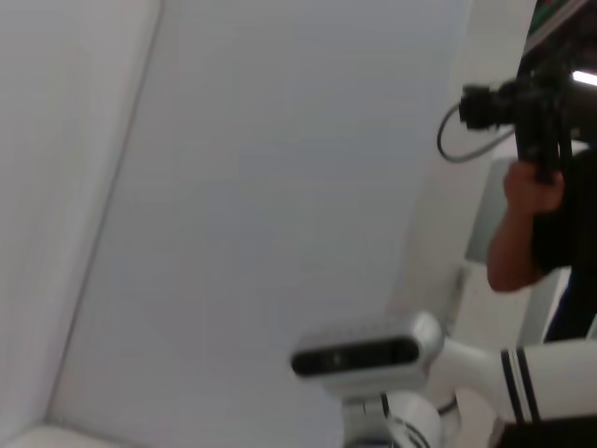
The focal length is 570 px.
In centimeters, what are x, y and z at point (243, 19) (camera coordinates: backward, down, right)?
(-72.7, -26.4, -6.1)

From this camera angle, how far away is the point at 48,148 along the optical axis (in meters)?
0.593

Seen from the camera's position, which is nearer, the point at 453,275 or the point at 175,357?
the point at 175,357

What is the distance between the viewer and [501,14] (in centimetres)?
166.2

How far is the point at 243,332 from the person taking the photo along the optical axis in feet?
2.405

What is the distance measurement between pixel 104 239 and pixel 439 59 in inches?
19.11

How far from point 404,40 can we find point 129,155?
37.9 centimetres

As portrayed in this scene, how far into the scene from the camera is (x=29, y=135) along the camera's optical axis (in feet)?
1.814

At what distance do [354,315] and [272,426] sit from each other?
17.8 cm

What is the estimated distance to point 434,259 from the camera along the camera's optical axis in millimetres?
1653

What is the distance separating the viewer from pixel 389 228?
28.06 inches

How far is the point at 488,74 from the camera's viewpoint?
165.5cm

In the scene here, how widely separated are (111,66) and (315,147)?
264 mm

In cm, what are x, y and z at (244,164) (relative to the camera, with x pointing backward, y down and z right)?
(-72.9, -8.0, -6.1)

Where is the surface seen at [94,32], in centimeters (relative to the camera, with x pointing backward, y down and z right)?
(-62.4, -21.2, -21.5)

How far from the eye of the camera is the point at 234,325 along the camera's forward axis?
734 millimetres

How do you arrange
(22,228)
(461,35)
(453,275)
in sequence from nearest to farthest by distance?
(22,228), (461,35), (453,275)

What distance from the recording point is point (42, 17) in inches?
20.53

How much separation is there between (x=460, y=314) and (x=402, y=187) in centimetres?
101.1

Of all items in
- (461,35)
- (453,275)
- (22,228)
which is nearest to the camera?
(22,228)

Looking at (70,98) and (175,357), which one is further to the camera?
(175,357)

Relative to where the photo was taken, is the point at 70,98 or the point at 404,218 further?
the point at 404,218

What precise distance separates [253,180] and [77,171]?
21.0 centimetres
